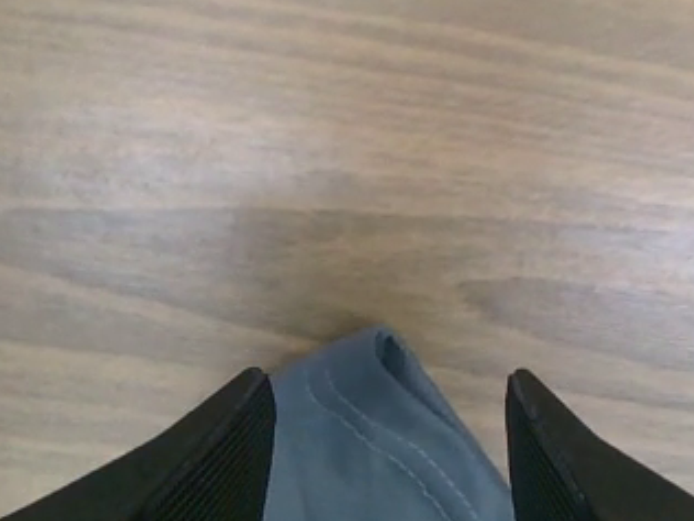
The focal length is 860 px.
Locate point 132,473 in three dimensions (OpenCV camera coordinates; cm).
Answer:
(-2.4, 2.4, 9.9)

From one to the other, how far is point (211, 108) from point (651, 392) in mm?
118

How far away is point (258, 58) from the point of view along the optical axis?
0.187m

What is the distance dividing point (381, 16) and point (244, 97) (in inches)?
1.34

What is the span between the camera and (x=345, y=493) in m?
0.198

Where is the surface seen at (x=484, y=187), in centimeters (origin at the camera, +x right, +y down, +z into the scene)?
(3.1, -1.6, 18.9)

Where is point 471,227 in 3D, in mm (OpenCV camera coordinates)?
(28, -7, 191)

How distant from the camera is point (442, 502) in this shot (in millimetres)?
197

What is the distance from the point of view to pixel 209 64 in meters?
0.188

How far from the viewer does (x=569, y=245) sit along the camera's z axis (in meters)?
0.191

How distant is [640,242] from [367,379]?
0.069 metres

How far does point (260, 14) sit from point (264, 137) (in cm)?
2.6

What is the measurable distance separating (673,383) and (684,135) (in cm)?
5.7

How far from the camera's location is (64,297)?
195mm

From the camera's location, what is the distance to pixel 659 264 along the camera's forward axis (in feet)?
0.625

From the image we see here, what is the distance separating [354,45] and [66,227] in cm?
7.4

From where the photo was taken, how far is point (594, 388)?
0.638 feet

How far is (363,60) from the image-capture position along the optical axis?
0.187m
